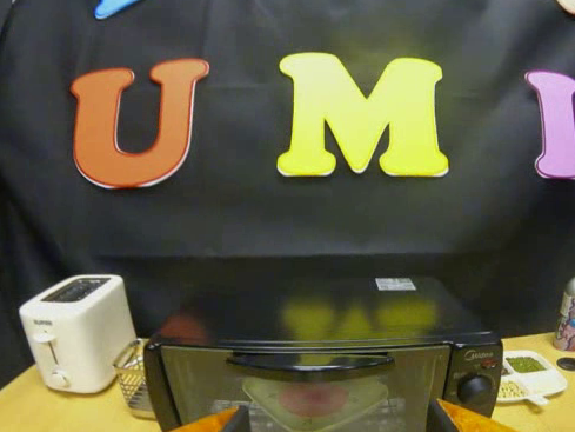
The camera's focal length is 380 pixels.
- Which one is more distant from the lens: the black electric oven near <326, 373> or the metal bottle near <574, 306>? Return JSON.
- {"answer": "metal bottle"}
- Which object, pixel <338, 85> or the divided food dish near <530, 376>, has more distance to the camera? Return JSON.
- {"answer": "pixel <338, 85>"}
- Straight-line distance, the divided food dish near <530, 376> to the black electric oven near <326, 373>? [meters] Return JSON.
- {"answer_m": 0.341}
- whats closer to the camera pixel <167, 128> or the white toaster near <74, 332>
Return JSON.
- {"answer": "white toaster near <74, 332>"}
